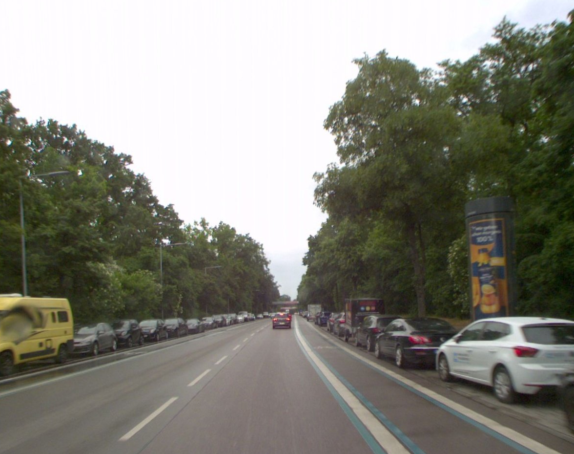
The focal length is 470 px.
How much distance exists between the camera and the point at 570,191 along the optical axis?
63.5 feet

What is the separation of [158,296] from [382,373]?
34.0 meters

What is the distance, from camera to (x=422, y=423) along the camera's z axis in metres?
6.26

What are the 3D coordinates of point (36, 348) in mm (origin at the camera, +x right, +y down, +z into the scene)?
(-8567, 4080, 15483)

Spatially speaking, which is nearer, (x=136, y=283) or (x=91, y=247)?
(x=91, y=247)

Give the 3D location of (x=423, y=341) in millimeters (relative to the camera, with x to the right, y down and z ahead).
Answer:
(3590, 2998, 12230)

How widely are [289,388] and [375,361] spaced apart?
5.56m

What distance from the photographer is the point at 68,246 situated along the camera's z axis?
2543 cm

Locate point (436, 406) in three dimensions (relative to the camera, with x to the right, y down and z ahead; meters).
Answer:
(2.42, 2.87, 7.35)

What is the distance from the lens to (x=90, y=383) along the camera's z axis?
1066 cm

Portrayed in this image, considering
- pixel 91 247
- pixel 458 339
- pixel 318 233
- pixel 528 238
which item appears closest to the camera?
pixel 458 339

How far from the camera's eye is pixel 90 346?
19914mm

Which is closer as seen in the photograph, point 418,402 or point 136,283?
point 418,402

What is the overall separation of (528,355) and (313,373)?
5368mm

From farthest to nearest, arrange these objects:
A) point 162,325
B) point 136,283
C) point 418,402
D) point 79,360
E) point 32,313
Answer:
1. point 136,283
2. point 162,325
3. point 79,360
4. point 32,313
5. point 418,402

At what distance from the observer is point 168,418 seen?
21.6 feet

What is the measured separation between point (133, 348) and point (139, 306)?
1318 cm

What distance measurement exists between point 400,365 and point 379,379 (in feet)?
9.45

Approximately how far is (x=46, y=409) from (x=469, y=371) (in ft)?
25.8

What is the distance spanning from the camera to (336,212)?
24.1 meters

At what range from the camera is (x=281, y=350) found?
19.1 meters

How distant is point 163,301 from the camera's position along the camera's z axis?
4396cm
